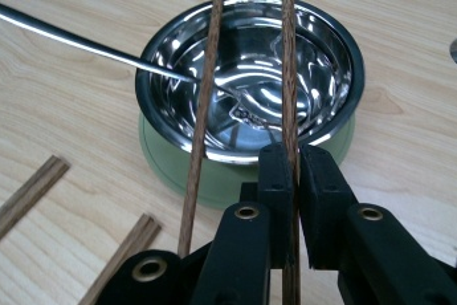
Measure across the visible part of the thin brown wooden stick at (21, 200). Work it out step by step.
Actual span ~ 1.4 cm
Endpoints: (14, 193), (29, 208)
Span in pixels = sqrt((29 - 14)**2 + (208 - 193)**2) = 21 px
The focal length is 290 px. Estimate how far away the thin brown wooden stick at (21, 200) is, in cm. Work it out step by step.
Distance from the camera = focal length * actual span / span in pixels = 290 * 1.4 / 21 = 19.3 cm
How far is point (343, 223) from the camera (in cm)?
7.4
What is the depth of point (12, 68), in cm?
24.9
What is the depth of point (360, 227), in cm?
6.5
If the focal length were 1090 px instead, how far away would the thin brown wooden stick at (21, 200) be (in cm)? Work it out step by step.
Distance from the camera = focal length * actual span / span in pixels = 1090 * 1.4 / 21 = 72.7 cm
